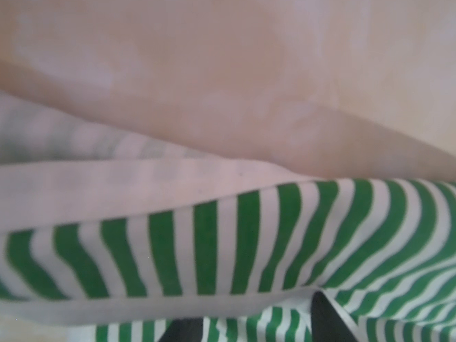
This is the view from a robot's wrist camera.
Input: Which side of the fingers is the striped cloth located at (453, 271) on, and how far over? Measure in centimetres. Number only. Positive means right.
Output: 6.9
